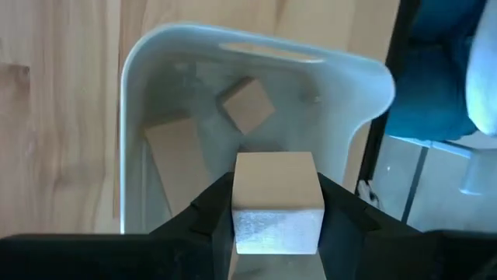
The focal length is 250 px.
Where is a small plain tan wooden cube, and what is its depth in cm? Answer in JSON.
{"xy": [276, 201], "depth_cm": 8.4}
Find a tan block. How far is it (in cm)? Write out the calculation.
Location: (247, 105)
Opposite edges: (236, 86), (261, 123)
Span in pixels = √((261 − 236)² + (123 − 86)²) = 45 px
True span ≈ 3.3 cm
Depth = focal length × true span ÷ span in pixels = 250 × 3.3 ÷ 45 = 18.3 cm
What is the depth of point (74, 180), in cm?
16.5
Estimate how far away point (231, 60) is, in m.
0.19
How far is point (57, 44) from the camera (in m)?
0.14
